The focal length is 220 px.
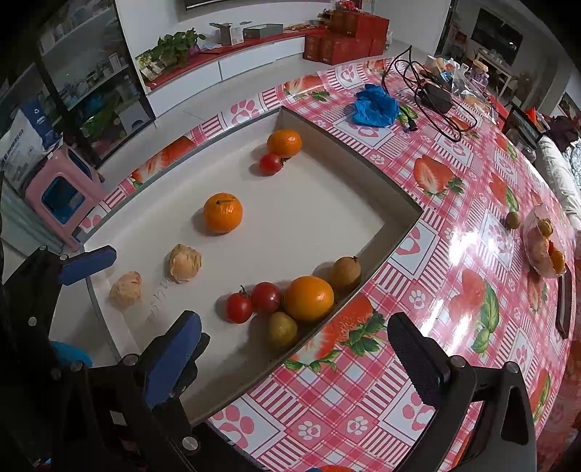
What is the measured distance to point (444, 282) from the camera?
18.7cm

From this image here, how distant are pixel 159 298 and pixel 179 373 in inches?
4.60

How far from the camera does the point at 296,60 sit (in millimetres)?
1493

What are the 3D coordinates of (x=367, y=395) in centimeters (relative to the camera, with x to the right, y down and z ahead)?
(6.1, 12.0, 14.7)

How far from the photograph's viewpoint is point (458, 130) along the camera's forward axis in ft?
0.961

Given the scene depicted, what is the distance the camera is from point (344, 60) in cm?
153.6

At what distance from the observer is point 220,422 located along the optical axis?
13.5cm

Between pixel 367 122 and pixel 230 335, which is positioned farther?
pixel 367 122

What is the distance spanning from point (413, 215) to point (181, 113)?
150.0 centimetres

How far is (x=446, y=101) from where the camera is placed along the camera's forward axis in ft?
0.977

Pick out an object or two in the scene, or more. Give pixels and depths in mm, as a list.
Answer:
- tomato [270, 163]: 217 mm
- desk [453, 203]: 228 mm

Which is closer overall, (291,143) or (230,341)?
(230,341)

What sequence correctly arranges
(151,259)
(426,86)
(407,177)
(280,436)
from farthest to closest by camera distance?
(426,86), (407,177), (151,259), (280,436)

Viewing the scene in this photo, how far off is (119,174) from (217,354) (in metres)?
1.289

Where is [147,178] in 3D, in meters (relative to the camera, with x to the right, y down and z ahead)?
(-0.166, -0.080, 0.209)

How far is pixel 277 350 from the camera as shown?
15.5 cm

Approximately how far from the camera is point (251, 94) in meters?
1.188

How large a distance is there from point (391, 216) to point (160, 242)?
232 millimetres
